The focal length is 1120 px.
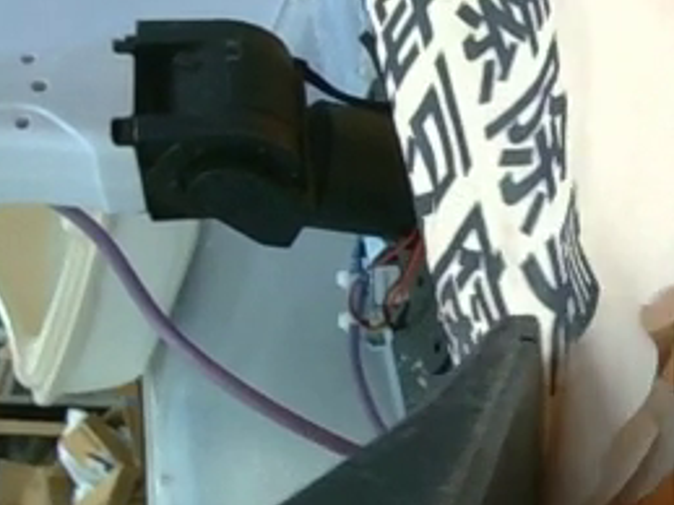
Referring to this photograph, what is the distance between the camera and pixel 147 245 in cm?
97.2

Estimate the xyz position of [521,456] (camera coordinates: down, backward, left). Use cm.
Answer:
(2.0, -11.0, -1.8)

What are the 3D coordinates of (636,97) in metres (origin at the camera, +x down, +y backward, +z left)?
(-0.018, -0.127, -0.035)

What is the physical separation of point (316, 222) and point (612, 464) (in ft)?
1.407

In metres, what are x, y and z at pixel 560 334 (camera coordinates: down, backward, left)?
(0.010, -0.136, -0.028)

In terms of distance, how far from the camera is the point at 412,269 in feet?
1.881

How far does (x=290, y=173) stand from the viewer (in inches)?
20.03

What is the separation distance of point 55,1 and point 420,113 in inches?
27.55

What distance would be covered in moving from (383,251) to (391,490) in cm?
52.6

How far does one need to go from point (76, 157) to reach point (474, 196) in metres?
0.349

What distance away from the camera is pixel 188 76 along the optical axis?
0.508m

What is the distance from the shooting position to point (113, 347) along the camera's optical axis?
101.1cm

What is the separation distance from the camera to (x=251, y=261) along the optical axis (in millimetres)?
859

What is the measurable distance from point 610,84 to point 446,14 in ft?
0.210

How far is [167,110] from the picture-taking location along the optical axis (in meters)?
0.498

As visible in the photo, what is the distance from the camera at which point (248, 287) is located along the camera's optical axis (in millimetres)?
850

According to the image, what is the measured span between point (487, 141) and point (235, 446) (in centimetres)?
68.6

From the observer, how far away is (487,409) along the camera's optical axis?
108 mm
